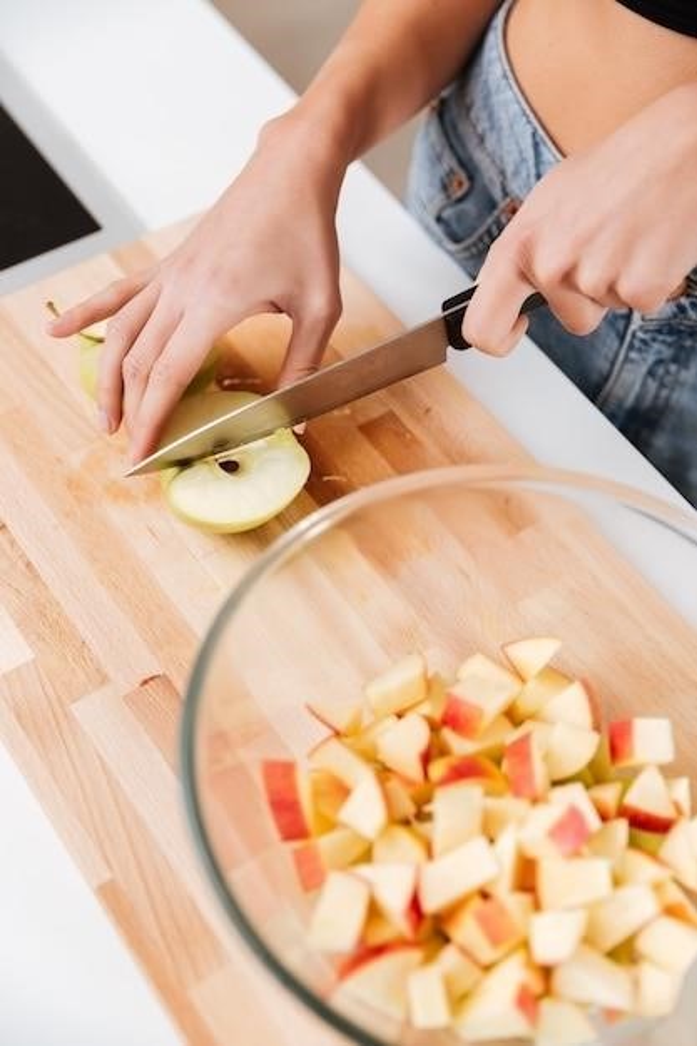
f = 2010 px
Query: What gripper opening do I need for the apple half cut side? Use a full sentence.
Result: A gripper closing on the apple half cut side needs an opening of about 0.072 m.
Query: Quick check: width of the black knife handle? Use a full sentence.
Result: The physical width of the black knife handle comes out to 0.029 m.
Query: For this image, determine the depth of the kitchen knife. Tell me briefly.
Result: The kitchen knife is at a depth of 1.039 m.
